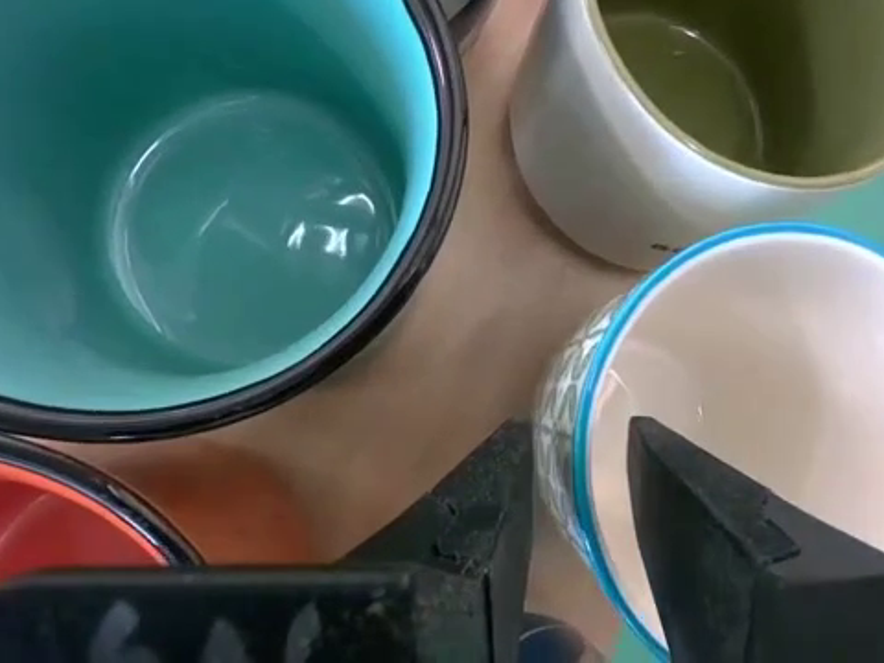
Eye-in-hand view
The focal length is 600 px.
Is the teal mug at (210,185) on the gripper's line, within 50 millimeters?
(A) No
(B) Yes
(A) No
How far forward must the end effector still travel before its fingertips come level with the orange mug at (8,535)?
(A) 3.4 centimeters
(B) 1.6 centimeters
(A) 3.4 centimeters
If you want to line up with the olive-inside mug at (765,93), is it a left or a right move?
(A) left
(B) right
(B) right
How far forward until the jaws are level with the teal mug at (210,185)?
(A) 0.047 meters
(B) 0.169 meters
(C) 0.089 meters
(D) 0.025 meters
(C) 0.089 meters
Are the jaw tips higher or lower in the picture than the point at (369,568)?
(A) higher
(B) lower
(A) higher
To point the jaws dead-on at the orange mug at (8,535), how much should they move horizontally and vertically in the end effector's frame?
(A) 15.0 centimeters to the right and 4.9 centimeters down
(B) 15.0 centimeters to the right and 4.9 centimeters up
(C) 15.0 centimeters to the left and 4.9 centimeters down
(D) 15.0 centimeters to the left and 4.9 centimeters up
(C) 15.0 centimeters to the left and 4.9 centimeters down
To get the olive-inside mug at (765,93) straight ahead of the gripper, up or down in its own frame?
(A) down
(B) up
(B) up
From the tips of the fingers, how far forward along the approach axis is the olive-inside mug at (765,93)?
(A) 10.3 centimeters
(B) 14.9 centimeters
(B) 14.9 centimeters
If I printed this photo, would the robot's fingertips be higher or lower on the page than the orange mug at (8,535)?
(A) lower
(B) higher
(B) higher
